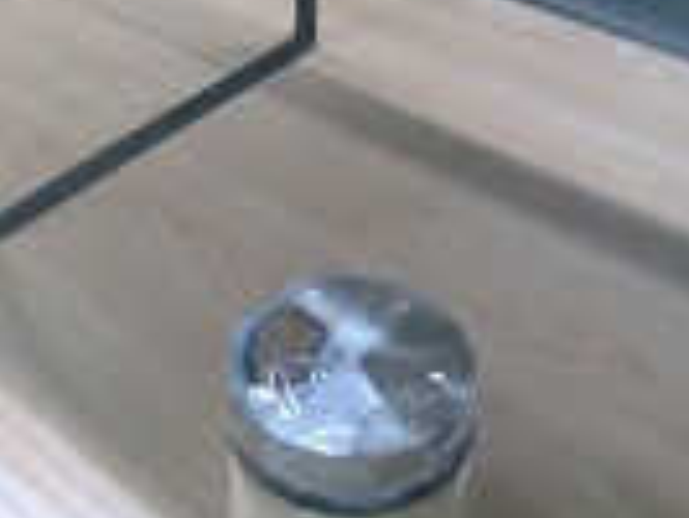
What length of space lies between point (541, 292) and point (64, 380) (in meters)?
0.20

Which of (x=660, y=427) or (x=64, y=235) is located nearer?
(x=660, y=427)

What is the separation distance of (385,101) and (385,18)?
9.3 cm

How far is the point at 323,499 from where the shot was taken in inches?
10.39

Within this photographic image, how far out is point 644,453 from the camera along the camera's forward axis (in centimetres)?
40.3

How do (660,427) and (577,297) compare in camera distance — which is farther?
(577,297)

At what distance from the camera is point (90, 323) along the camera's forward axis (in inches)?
18.16

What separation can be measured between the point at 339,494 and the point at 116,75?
411 mm

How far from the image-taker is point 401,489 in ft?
0.87

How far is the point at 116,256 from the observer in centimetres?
49.5

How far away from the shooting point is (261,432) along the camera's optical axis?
259 mm

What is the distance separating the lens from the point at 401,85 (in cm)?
60.3

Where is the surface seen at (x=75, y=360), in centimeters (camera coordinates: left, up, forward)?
(10.8, -4.1, 44.5)

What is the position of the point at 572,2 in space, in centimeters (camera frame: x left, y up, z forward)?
(-37.6, 43.1, 194.4)

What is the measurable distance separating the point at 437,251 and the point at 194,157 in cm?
13.7

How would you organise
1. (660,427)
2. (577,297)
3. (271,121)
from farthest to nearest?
(271,121)
(577,297)
(660,427)

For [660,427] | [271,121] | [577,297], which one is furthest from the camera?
[271,121]

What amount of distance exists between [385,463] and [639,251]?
263 millimetres

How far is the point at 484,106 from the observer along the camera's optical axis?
0.58 m

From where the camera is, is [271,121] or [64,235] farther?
[271,121]

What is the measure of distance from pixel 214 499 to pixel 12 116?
11.40 inches

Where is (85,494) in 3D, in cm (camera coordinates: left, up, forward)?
(9.2, -8.3, 39.2)

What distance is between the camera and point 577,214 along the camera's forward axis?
51.1 cm
